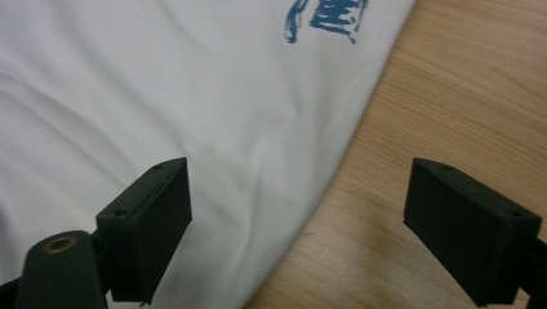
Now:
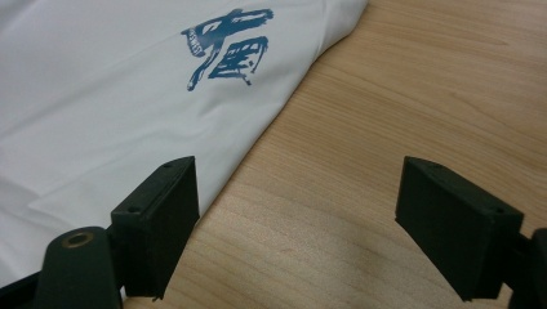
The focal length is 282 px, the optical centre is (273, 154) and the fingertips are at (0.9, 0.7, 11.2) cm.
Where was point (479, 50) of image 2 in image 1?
[525, 21]
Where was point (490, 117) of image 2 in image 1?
[537, 97]
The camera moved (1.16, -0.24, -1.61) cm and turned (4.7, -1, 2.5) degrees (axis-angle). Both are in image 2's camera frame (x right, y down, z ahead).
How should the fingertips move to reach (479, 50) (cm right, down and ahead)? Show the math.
In image 1: (525, 21)
Lens distortion: small
Without the rotation = (525, 21) rotated by (-4.7, 1, -2.5) degrees = (519, 36)
Disparity in x = 519 − 479 = 40 px
Pixels from centre = 519 − 273 = 246 px
Depth = (focal length × move right − pixels from centre × move ahead) ÷ disparity = (282 × 1.16 − 246 × (-1.61)) ÷ 40 = (327.12 − (-396.06)) ÷ 40 = 723.18 ÷ 40 = 18.1 cm
Right of the camera ≈ 13.4 cm
Down from the camera ≈ -6.7 cm
From the fingertips = (right, down, depth) − fingertips = (13.4, -6.7, 18.1) − (0.9, 0.7, 11.2) = (12.5, -7.4, 6.9) cm
Between the fingers? no
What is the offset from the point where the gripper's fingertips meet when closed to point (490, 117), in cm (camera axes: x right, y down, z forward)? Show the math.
In image 1: (537, 97)
Lens distortion: small
Without the rotation = (537, 97) rotated by (-4.7, 1, -2.5) degrees = (540, 108)
Disparity in x = 540 − 490 = 50 px
Pixels from centre = 540 − 273 = 267 px
Depth = (focal length × move right − pixels from centre × move ahead) ÷ disparity = (282 × 1.16 − 267 × (-1.61)) ÷ 50 = (327.12 − (-429.87)) ÷ 50 = 756.99 ÷ 50 = 15.1 cm
Right of the camera ≈ 11.8 cm
Down from the camera ≈ -2.0 cm
From the fingertips = (right, down, depth) − fingertips = (11.8, -2.0, 15.1) − (0.9, 0.7, 11.2) = (10.9, -2.7, 3.9) cm
Between the fingers? no
